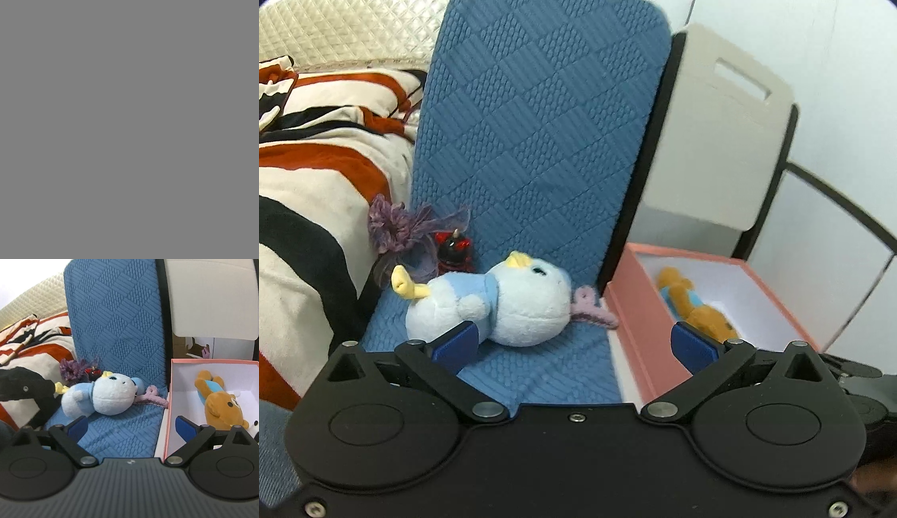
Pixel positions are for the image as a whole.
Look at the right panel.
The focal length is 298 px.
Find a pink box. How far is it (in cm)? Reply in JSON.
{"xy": [638, 319], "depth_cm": 45.6}
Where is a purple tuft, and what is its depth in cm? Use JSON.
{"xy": [398, 226], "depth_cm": 43.7}
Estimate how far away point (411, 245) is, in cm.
46.1
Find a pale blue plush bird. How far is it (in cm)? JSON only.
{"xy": [499, 303], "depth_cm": 36.4}
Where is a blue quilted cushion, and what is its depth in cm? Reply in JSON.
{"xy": [538, 160], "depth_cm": 46.0}
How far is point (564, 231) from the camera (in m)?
0.515
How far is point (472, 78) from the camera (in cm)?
37.7
